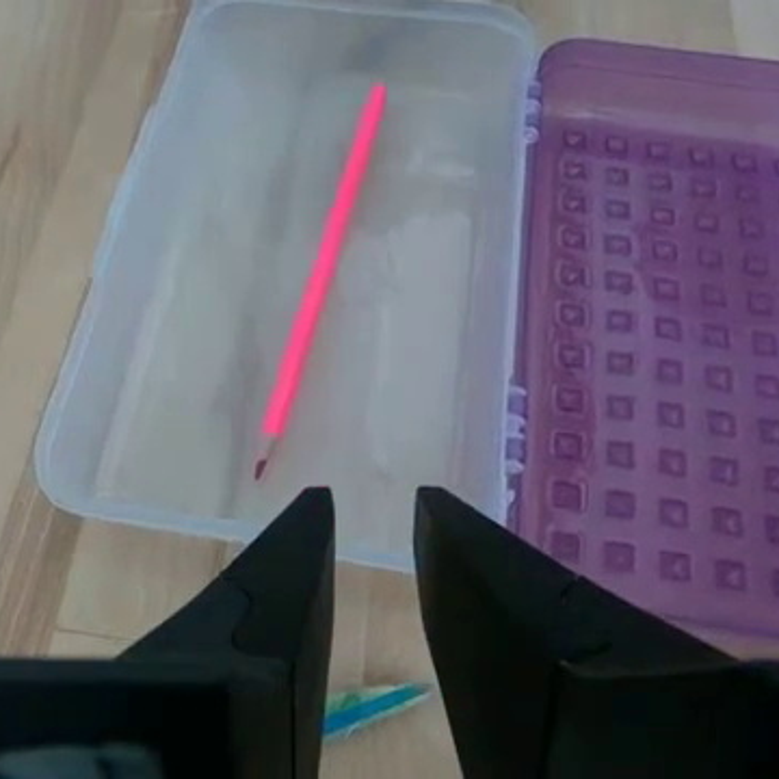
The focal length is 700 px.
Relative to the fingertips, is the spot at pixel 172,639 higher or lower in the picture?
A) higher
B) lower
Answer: B
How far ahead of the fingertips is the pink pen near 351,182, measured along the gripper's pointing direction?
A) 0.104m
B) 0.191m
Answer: B
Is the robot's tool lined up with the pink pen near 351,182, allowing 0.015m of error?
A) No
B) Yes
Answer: A
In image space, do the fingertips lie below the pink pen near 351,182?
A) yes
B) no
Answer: A
